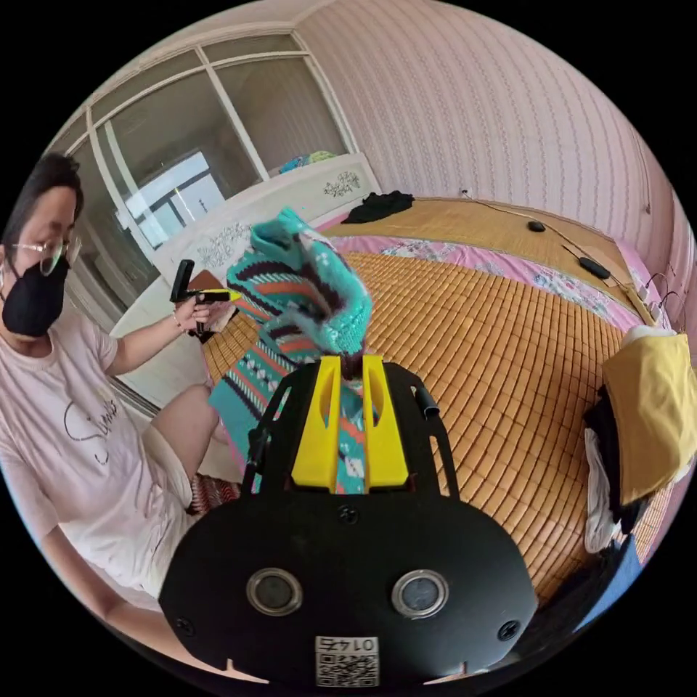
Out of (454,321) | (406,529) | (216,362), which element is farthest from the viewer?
(216,362)

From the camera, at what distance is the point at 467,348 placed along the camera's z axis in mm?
428

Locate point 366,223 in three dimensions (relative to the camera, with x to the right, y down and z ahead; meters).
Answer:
(0.113, -0.920, 1.256)

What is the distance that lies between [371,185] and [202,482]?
2.36 meters

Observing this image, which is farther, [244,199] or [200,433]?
[244,199]

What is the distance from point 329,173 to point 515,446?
79.13 inches

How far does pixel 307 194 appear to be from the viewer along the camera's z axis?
1278 mm

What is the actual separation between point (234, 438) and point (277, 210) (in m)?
1.49

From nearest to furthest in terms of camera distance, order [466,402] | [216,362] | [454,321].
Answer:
[466,402], [454,321], [216,362]

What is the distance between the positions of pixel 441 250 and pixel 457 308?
0.40 m

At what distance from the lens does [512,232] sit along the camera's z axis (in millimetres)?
695

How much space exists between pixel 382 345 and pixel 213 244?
52.78 inches

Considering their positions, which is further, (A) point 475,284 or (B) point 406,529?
(A) point 475,284

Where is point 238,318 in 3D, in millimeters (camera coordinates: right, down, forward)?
(-556, -186, 920)

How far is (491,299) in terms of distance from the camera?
49.2 centimetres

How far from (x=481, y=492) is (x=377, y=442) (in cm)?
33.3

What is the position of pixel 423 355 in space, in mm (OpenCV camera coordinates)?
(172, -1, 460)

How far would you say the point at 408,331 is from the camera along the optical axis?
1.710 ft

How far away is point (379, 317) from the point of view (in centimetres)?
59.4

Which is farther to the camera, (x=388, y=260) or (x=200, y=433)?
(x=388, y=260)

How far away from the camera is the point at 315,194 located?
4.304 ft

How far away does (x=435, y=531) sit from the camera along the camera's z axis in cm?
3.8

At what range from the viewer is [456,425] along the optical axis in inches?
13.24
